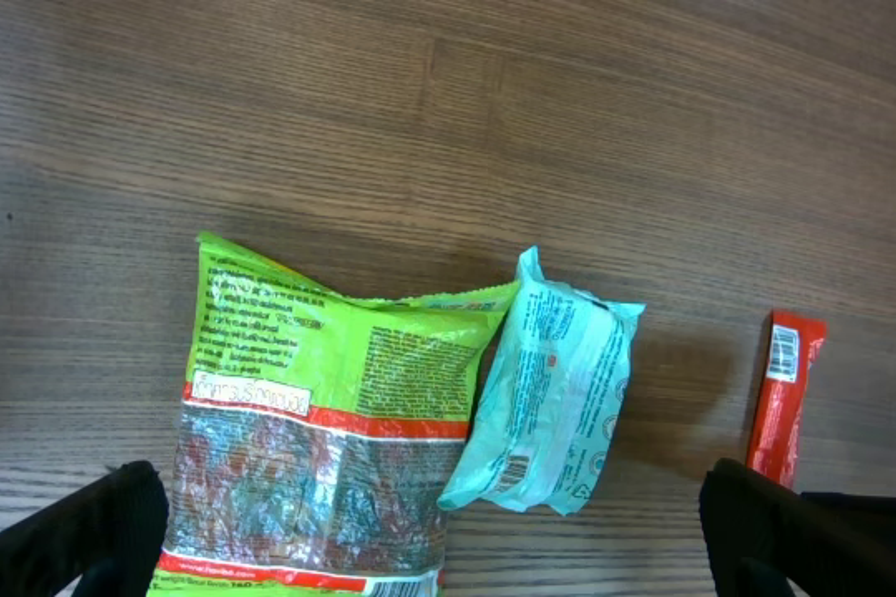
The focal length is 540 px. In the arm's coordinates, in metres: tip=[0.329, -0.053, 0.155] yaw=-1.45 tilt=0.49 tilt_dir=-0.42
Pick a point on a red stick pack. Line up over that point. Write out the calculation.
Red stick pack: pixel (797, 334)
Where the gripper would land: (347, 367)
Error right in the picture ~ 0.280 m
Error up in the picture ~ 0.006 m
Picture right, in the arm's axes = (cos(yaw), sin(yaw)) = (cos(-1.45), sin(-1.45)) = (0.121, -0.993)
Picture up, in the arm's axes = (-sin(yaw), cos(yaw)) = (0.993, 0.121)
Move = error right * picture right + error up * picture up = 0.280 * (0.121, -0.993) + 0.006 * (0.993, 0.121) = (0.040, -0.277) m
Goal = tip + move = (0.329, -0.053) + (0.040, -0.277) = (0.369, -0.330) m
Distance to move = sqrt(0.040**2 + (-0.277)**2) = 0.280 m
Already lined up (within 0.02 m)? 0.280 >= 0.02, so no
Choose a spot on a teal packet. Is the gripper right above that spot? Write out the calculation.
Teal packet: pixel (551, 403)
Where the gripper would land: (347, 367)
Error right in the picture ~ 0.093 m
Error up in the picture ~ -0.019 m
Picture right, in the arm's axes = (cos(yaw), sin(yaw)) = (cos(-1.45), sin(-1.45)) = (0.121, -0.993)
Picture up, in the arm's axes = (-sin(yaw), cos(yaw)) = (0.993, 0.121)
Move = error right * picture right + error up * picture up = 0.093 * (0.121, -0.993) + (-0.019) * (0.993, 0.121) = (-0.008, -0.095) m
Goal = tip + move = (0.329, -0.053) + (-0.008, -0.095) = (0.321, -0.148) m
Distance to move = sqrt((-0.008)**2 + (-0.095)**2) = 0.095 m
Lined up (within 0.02 m)? 0.095 >= 0.02, so no
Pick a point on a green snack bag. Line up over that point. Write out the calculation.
Green snack bag: pixel (329, 380)
Where the gripper would land: (347, 367)
Error right in the picture ~ -0.008 m
Error up in the picture ~ -0.006 m
Picture right, in the arm's axes = (cos(yaw), sin(yaw)) = (cos(-1.45), sin(-1.45)) = (0.121, -0.993)
Picture up, in the arm's axes = (-sin(yaw), cos(yaw)) = (0.993, 0.121)
Move = error right * picture right + error up * picture up = -0.008 * (0.121, -0.993) + (-0.006) * (0.993, 0.121) = (-0.007, 0.007) m
Goal = tip + move = (0.329, -0.053) + (-0.007, 0.007) = (0.322, -0.046) m
Distance to move = sqrt((-0.007)**2 + 0.007**2) = 0.010 m
Already lined up (within 0.02 m)? 0.010 < 0.02, so yes
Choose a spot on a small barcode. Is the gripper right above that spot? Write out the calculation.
Small barcode: pixel (784, 365)
Where the gripper would land: (347, 367)
Error right in the picture ~ 0.269 m
Error up in the picture ~ -0.013 m
Picture right, in the arm's axes = (cos(yaw), sin(yaw)) = (cos(-1.45), sin(-1.45)) = (0.121, -0.993)
Picture up, in the arm's axes = (-sin(yaw), cos(yaw)) = (0.993, 0.121)
Move = error right * picture right + error up * picture up = 0.269 * (0.121, -0.993) + (-0.013) * (0.993, 0.121) = (0.020, -0.269) m
Goal = tip + move = (0.329, -0.053) + (0.020, -0.269) = (0.349, -0.322) m
Distance to move = sqrt(0.020**2 + (-0.269)**2) = 0.270 m
Lined up (within 0.02 m)? 0.270 >= 0.02, so no
